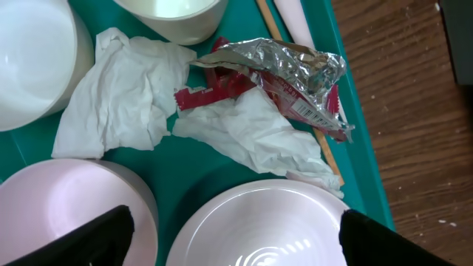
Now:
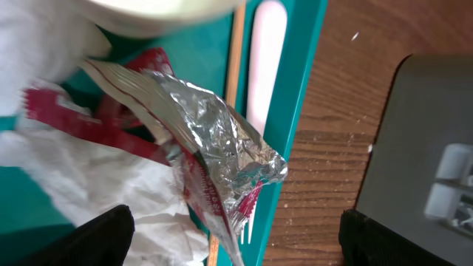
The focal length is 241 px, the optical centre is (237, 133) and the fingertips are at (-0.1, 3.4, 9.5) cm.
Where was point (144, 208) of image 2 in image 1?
[259, 127]
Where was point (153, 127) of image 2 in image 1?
[238, 71]
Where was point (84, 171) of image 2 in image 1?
[218, 121]
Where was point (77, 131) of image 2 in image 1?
[204, 101]
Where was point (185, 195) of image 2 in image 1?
[281, 111]
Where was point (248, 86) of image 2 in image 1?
[285, 23]
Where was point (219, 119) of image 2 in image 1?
[275, 53]
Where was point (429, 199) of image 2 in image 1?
out of view
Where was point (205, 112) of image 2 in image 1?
[264, 53]
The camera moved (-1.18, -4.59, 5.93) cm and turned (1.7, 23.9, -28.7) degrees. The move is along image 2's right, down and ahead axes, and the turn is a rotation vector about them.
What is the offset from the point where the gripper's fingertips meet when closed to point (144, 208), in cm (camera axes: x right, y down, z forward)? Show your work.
In image 1: (259, 127)
Lens distortion: small
With the camera's turn undone = (259, 127) rotated by (-1.7, -23.9, 28.7) degrees = (158, 120)
Parallax in y = 120 - 208 = -88 px
Pixels from centre = 120 - 133 = -13 px
Depth = (focal length * move down - pixels from centre * move ahead) / parallax = (241 * (-4.59) - (-13) * 5.93) / (-88) = (-1106.19 - (-77.09)) / (-88) = -1029.1 / (-88) = 11.7 cm
Right of the camera = (x - centre x) * depth / focal length = (144 - 237) * 11.7 / 241 = -4.5 cm
Down from the camera = (y - centre y) * depth / focal length = (208 - 133) * 11.7 / 241 = 3.6 cm
Offset = (right, down, depth) - fingertips = (-4.5, 3.6, 11.7) - (-0.1, 3.4, 9.5) = (-4.4, 0.2, 2.2) cm
Would closing now pinch that exact spot? no
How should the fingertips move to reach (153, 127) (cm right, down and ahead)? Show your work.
In image 1: (238, 71)
Lens distortion: small
With the camera's turn undone = (238, 71) rotated by (-1.7, -23.9, 28.7) degrees = (168, 58)
Parallax in y = 58 - 127 = -69 px
Pixels from centre = 58 - 133 = -75 px
Depth = (focal length * move down - pixels from centre * move ahead) / parallax = (241 * (-4.59) - (-75) * 5.93) / (-69) = (-1106.19 - (-444.75)) / (-69) = -661.44 / (-69) = 9.6 cm
Right of the camera = (x - centre x) * depth / focal length = (153 - 237) * 9.6 / 241 = -3.3 cm
Down from the camera = (y - centre y) * depth / focal length = (127 - 133) * 9.6 / 241 = -0.2 cm
Offset = (right, down, depth) - fingertips = (-3.3, -0.2, 9.6) - (-0.1, 3.4, 9.5) = (-3.2, -3.6, 0.1) cm
Would closing now pinch that exact spot? no
